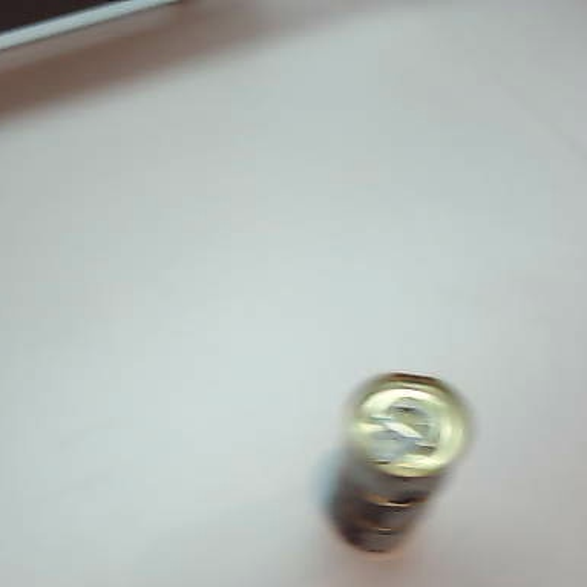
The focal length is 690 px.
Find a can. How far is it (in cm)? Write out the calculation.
Location: (406, 429)
Endpoints: (343, 455), (448, 471)
Size in the image = √((448 - 343)² + (471 - 455)²) = 106 px
Physical size ≈ 5.0 cm
Depth = focal length × physical size / size in the image = 690 × 5.0 / 106 = 32.5 cm
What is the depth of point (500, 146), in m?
0.59
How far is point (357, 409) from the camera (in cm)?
33.2
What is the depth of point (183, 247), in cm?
54.1
